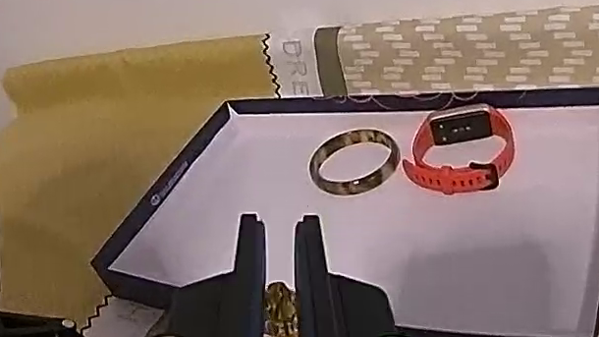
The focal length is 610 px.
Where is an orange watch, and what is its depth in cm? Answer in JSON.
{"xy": [452, 127], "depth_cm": 38.7}
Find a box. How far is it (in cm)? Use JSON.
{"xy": [501, 277], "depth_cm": 28.8}
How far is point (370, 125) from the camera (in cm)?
43.0
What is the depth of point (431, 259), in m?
0.316
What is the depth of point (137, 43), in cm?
65.3
